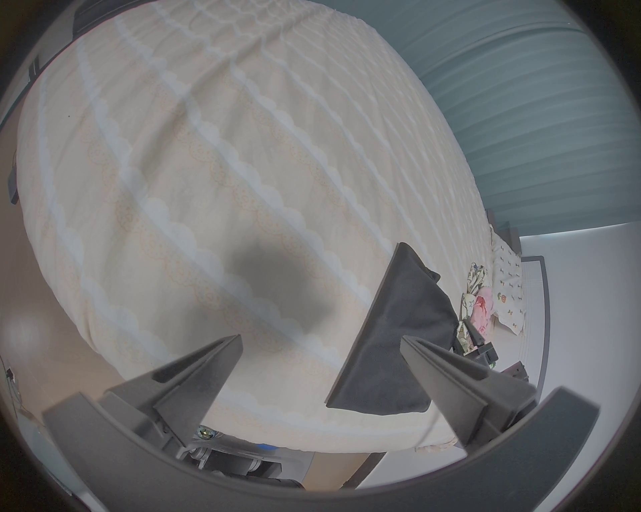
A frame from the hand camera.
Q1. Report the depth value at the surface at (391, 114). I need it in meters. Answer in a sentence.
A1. Relative to the camera, the surface at (391, 114) sits at a depth of 0.285 m.

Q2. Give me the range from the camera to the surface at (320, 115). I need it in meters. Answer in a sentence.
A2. The photo places the surface at (320, 115) at a depth of 0.181 m.

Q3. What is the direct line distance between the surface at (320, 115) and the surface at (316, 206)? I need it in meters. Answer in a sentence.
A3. Going straight from the surface at (320, 115) to the surface at (316, 206) covers 0.129 m.

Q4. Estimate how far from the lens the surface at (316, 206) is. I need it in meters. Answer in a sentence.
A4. Along the camera's viewing axis, the surface at (316, 206) is 0.167 m out.

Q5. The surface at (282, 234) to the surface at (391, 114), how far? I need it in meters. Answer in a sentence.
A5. Taking depth into account, the surface at (282, 234) and the surface at (391, 114) are 0.362 m apart.

